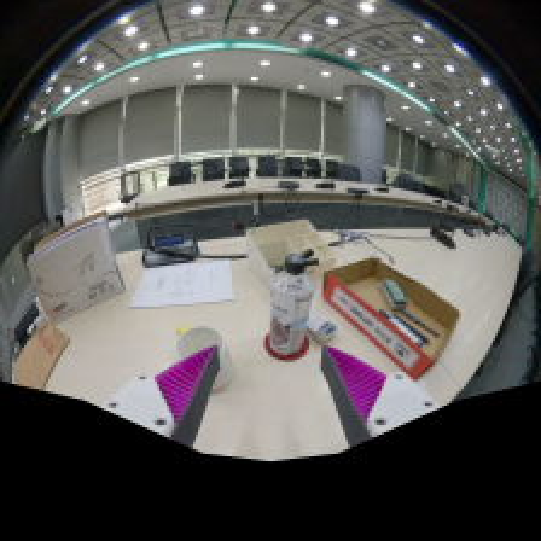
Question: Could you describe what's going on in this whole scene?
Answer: A gripper with two magenta-padded fingers reaches over a pale table in a large conference room. Various items sit on the table, including a bottle, a cup, boxes and a printed sheet of paper. Behind it are more long tables, dark chairs and windows with grey shades, under a ceiling full of lights.

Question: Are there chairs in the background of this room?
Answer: Yes, a row of dark chairs.

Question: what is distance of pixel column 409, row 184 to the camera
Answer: Roughly 338cm from the viewpoint.

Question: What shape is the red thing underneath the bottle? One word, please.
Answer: Round

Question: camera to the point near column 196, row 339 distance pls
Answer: Roughly 32cm from the viewpoint.

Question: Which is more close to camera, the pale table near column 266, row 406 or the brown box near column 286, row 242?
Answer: Looks like the pale table.

